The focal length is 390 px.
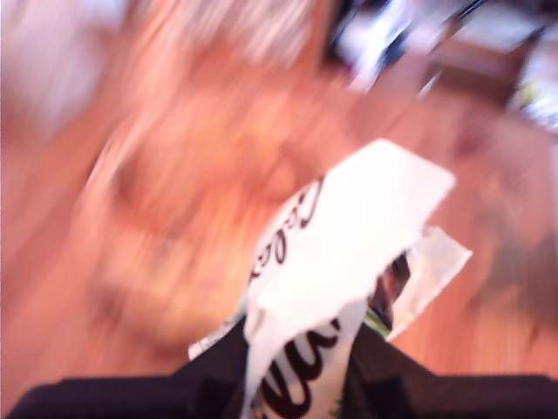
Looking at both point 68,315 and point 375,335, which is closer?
point 375,335

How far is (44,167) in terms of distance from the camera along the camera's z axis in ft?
1.42

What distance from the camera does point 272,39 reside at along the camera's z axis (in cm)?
57.3

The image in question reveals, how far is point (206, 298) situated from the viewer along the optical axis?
308mm

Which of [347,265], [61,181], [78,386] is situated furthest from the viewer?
[61,181]

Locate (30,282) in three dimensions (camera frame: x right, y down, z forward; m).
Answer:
(-0.236, 0.063, 0.367)

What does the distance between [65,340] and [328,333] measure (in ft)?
1.11

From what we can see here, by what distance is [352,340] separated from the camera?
9.0 cm

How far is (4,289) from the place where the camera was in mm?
362

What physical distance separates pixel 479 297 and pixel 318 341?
0.36 m

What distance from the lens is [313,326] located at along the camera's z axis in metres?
0.08

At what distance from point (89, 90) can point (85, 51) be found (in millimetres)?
47

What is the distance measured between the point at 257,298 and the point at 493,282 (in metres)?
0.37

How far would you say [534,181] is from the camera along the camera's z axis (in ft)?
1.53

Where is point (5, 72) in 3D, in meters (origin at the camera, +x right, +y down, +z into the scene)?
(-0.326, -0.165, 0.459)

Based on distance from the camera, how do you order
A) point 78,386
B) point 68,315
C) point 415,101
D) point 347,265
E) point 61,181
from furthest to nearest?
point 415,101 → point 61,181 → point 68,315 → point 347,265 → point 78,386

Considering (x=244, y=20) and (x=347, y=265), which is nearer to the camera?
(x=347, y=265)

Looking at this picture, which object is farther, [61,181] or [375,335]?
[61,181]

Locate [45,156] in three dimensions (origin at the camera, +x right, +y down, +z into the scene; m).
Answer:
(-0.266, -0.064, 0.441)

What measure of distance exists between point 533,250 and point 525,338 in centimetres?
9.9

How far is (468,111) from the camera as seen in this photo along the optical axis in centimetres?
52.0

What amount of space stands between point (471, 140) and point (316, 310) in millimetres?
483

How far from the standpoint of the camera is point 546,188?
1.514 ft
